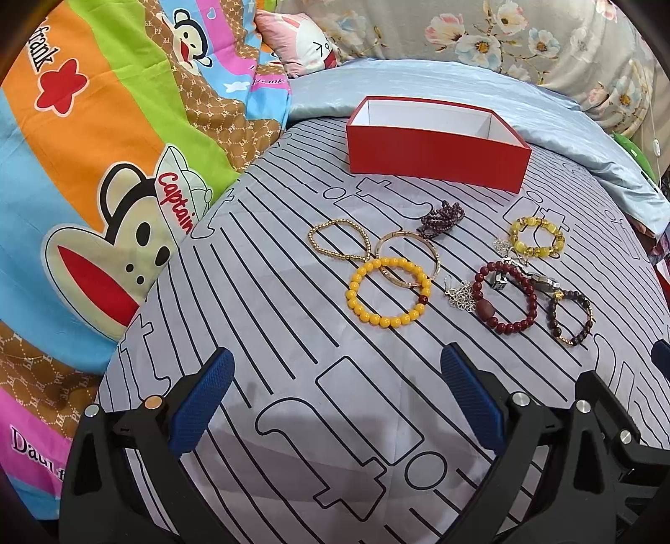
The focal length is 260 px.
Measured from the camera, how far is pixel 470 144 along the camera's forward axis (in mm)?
234

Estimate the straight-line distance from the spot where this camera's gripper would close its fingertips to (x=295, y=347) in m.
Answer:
0.055

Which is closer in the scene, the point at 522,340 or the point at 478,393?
the point at 478,393

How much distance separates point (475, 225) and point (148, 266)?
13.62 inches

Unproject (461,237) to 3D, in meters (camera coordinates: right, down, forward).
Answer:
(0.121, -0.033, 0.224)

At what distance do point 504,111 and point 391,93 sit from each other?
0.268 meters

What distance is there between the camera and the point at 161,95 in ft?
0.772

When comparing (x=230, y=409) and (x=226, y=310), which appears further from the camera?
(x=226, y=310)

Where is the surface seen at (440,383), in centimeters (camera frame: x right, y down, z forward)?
(6.8, 7.2, 14.5)

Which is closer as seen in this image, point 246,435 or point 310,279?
point 246,435

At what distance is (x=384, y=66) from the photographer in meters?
0.788

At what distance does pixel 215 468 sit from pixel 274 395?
0.228ft

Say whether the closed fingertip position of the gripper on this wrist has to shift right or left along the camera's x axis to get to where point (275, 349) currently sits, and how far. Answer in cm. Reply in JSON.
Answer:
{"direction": "left", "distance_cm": 4.2}

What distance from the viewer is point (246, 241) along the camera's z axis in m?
0.249

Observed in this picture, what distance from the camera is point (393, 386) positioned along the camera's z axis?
14.9 cm

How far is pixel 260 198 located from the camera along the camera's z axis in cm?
29.4

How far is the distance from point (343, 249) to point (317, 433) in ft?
0.501

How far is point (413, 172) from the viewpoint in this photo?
0.288 metres

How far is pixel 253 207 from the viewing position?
285 mm

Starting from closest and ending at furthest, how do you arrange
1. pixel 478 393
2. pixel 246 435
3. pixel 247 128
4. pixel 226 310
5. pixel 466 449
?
pixel 478 393 < pixel 466 449 < pixel 246 435 < pixel 226 310 < pixel 247 128

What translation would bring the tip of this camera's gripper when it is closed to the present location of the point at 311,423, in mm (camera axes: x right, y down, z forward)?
(-14, 59, 9)

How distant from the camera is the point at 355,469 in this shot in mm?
117

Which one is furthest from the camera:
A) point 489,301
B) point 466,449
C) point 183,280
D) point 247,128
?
point 247,128

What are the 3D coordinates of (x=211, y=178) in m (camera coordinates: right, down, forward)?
(-0.167, -0.127, 0.305)

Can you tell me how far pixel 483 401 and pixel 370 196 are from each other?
23.9 centimetres

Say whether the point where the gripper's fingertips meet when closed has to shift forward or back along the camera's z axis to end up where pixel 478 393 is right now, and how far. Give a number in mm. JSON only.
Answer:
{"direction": "back", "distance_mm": 57}
